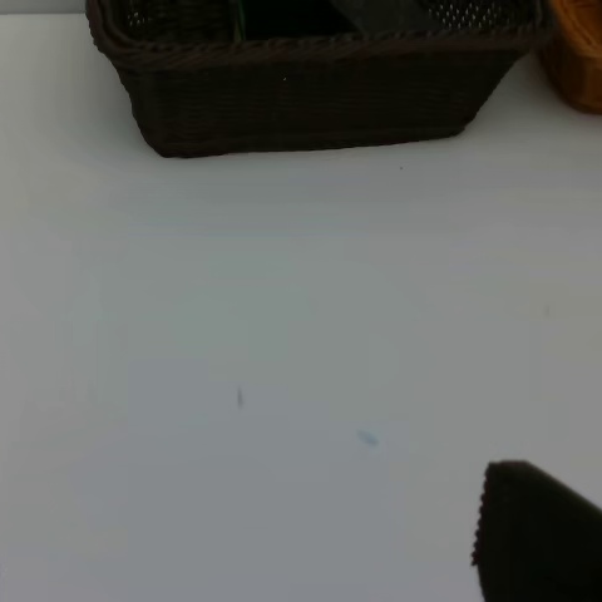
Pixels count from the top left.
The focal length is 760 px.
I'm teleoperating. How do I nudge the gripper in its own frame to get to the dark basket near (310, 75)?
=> Right 58 mm, then up 21 mm, then forward 390 mm
